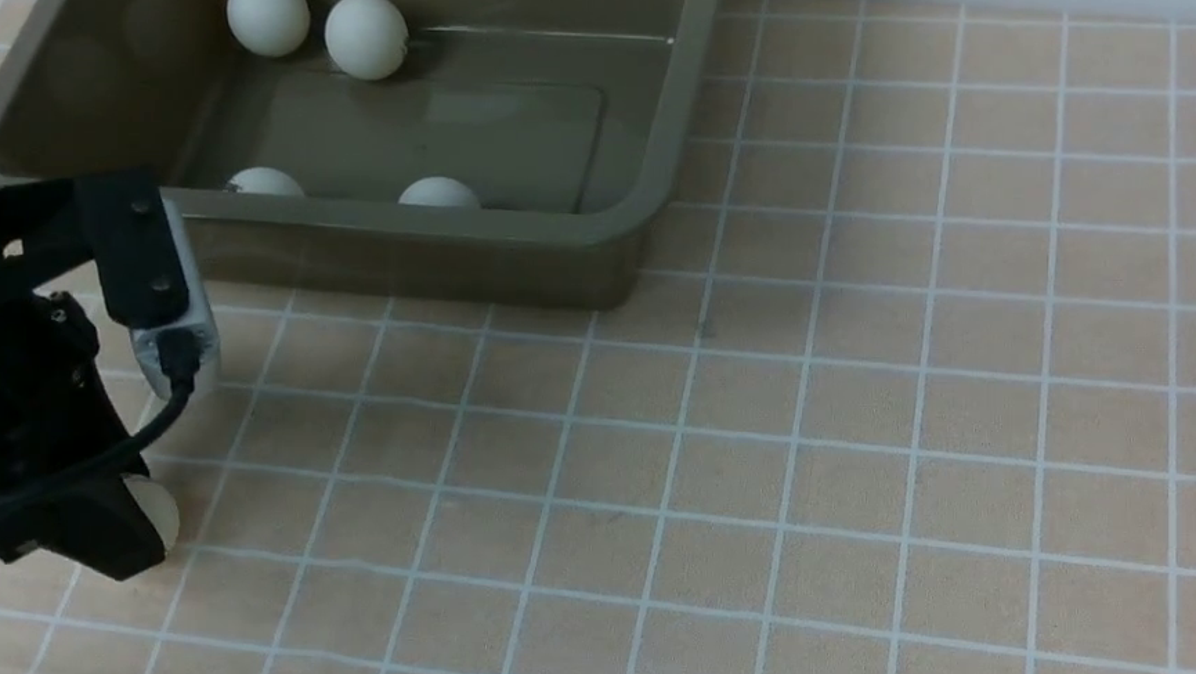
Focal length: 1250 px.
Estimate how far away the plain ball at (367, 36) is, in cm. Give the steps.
Actual size ≈ 4.0 cm
Edge pixels: (325, 36), (407, 36)
Apparent size = 407 − 325 = 82 px
Distance = focal length × actual size ÷ apparent size = 1250 × 4.0 ÷ 82 = 61.0 cm
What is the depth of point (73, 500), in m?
0.438
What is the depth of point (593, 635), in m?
0.484
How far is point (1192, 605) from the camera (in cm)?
45.8
